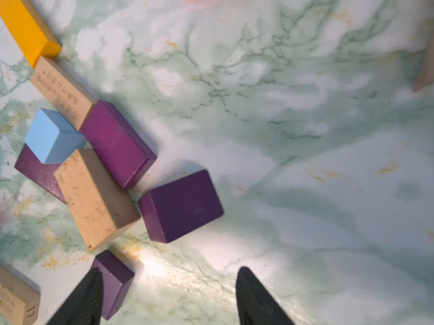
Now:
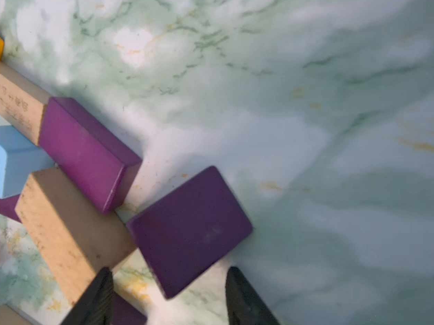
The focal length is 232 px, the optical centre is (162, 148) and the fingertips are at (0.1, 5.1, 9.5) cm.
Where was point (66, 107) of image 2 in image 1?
[110, 109]
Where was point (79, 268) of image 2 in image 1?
[102, 220]
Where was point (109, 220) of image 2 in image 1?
[123, 195]
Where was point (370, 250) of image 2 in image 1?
[288, 233]
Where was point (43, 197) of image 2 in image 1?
[84, 167]
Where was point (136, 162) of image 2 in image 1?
[153, 158]
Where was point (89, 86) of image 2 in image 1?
[127, 99]
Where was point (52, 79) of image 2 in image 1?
[98, 86]
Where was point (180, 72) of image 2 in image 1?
[195, 106]
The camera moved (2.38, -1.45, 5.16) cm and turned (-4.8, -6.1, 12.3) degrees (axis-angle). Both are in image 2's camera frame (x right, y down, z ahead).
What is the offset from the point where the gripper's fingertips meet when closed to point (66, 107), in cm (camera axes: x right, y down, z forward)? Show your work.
In image 1: (110, 109)
Lens distortion: small
Without the rotation = (110, 109) rotated by (4.8, 6.1, -12.3) degrees = (126, 99)
Shift in x = 126 − 66 = 60 px
Pixels from centre = 126 − 162 = -36 px
Depth = (focal length × move right − pixels from centre × move ahead) / shift = (232 × 2.38 − (-36) × 5.16) / 60 = (552.16 − (-185.76)) / 60 = 737.92 / 60 = 12.3 cm
Right of the camera = (x − centre x) × depth / focal length = (66 − 162) × 12.3 / 232 = -5.1 cm
Down from the camera = (y − centre y) × depth / focal length = (107 − 148) × 12.3 / 232 = -2.2 cm
From the fingertips = (right, down, depth) − fingertips = (-5.1, -2.2, 12.3) − (0.1, 5.1, 9.5) = (-5.2, -7.3, 2.8) cm
Would the fingertips close on that exact spot? no
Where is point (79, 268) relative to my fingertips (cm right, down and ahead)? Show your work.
In image 1: (102, 220)
Lens distortion: small
Without the rotation = (102, 220) rotated by (4.8, 6.1, -12.3) degrees = (143, 206)
Shift in x = 143 − 79 = 64 px
Pixels from centre = 143 − 162 = -19 px
Depth = (focal length × move right − pixels from centre × move ahead) / shift = (232 × 2.38 − (-19) × 5.16) / 64 = (552.16 − (-98.04)) / 64 = 650.2 / 64 = 10.2 cm
Right of the camera ≈ -3.7 cm
Down from the camera ≈ 4.9 cm
From the fingertips = (right, down, depth) − fingertips = (-3.7, 4.9, 10.2) − (0.1, 5.1, 9.5) = (-3.8, -0.2, 0.7) cm
Would the fingertips close on that exact spot? maybe
